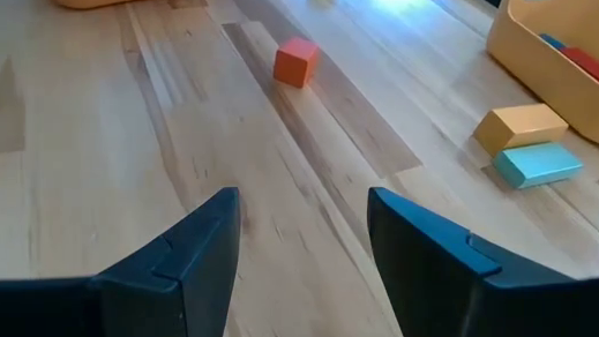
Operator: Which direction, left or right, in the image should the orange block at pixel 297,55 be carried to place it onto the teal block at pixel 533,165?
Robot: right
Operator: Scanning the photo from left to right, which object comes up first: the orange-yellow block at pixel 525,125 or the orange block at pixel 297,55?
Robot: the orange block
